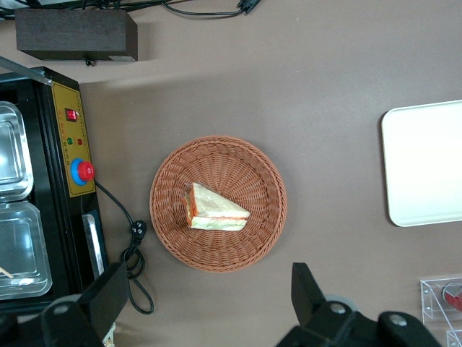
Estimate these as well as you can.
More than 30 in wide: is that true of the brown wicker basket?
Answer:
no
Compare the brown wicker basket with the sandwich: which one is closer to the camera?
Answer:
I'd say the sandwich.
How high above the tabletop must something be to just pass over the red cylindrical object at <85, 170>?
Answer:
It reaches 3.3 in.
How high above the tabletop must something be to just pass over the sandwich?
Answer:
Its top is 5.2 in up.
